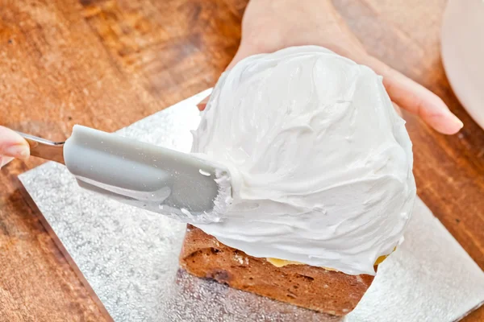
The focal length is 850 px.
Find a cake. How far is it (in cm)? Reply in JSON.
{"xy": [303, 179], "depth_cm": 47.3}
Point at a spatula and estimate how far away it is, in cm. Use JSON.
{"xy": [142, 174], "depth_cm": 45.6}
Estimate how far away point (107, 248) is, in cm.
55.4
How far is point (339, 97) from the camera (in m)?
0.49
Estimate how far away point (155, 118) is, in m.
0.62
